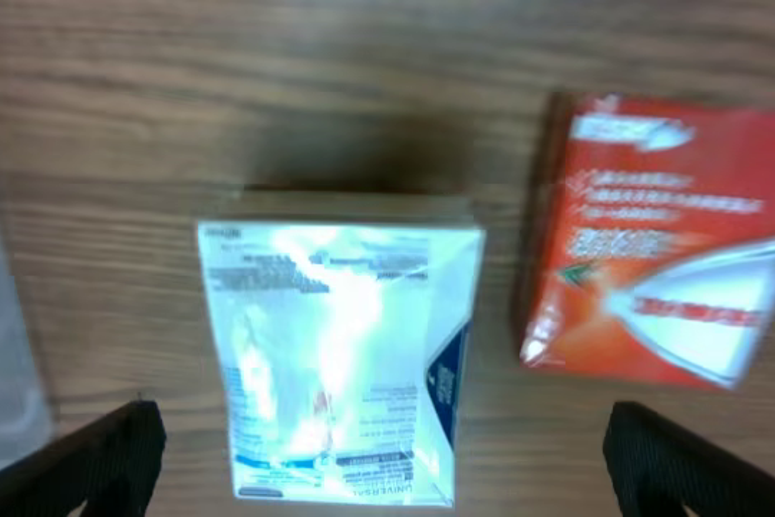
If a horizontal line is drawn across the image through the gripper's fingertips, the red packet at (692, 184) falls above it.
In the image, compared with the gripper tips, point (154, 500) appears lower.
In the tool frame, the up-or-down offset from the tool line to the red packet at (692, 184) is 3.7 centimeters up.
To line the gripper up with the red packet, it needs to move 8.5 centimeters to the right.
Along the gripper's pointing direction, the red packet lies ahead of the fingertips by 5.1 centimeters.
